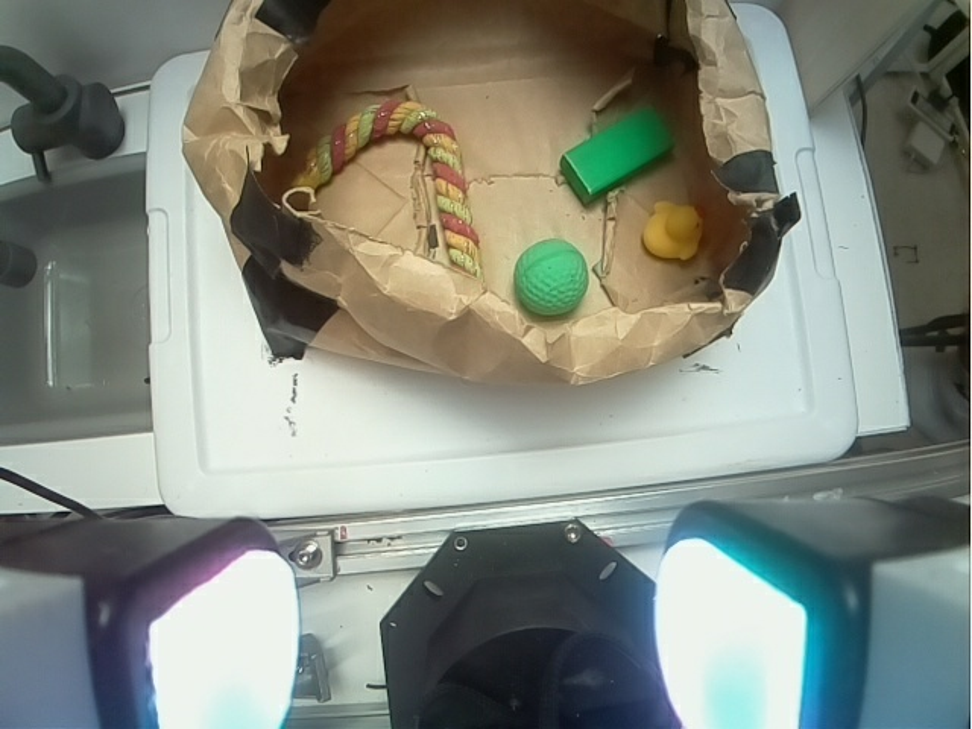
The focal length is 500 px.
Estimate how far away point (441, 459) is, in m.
0.288
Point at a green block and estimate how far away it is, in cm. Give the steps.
Pixel: (615, 152)
Opposite edges: (568, 183), (665, 126)
Span in pixels = √((665 - 568)² + (183 - 126)²) = 113 px
Physical span ≈ 6.7 cm
Depth = focal length × physical span / span in pixels = 500 × 6.7 / 113 = 29.6 cm
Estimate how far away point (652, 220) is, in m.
0.283
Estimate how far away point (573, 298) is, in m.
0.269
